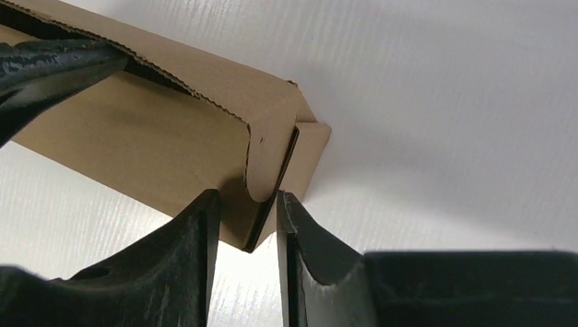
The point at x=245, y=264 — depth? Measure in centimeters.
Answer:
24.8 cm
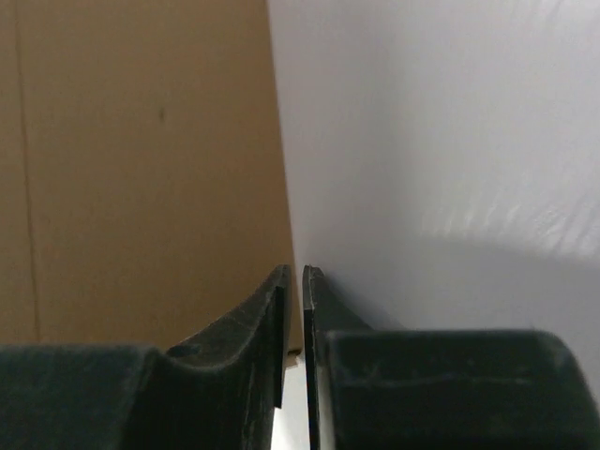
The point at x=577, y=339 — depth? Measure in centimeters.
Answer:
6.9 cm
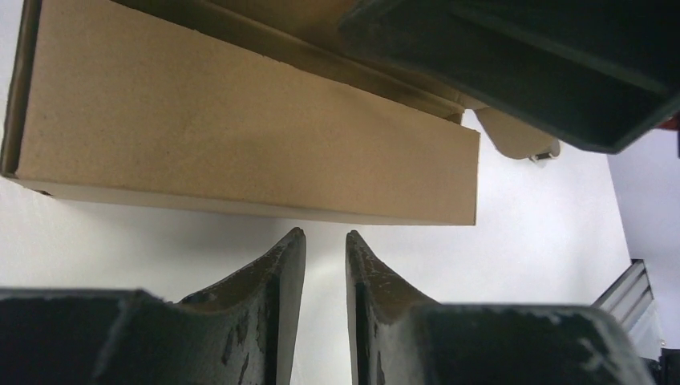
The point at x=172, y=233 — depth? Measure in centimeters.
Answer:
17.6 cm
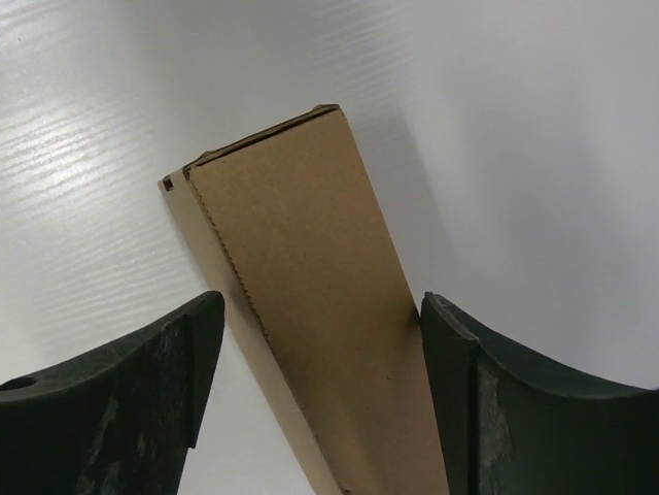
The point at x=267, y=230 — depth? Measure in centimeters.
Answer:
12.6 cm
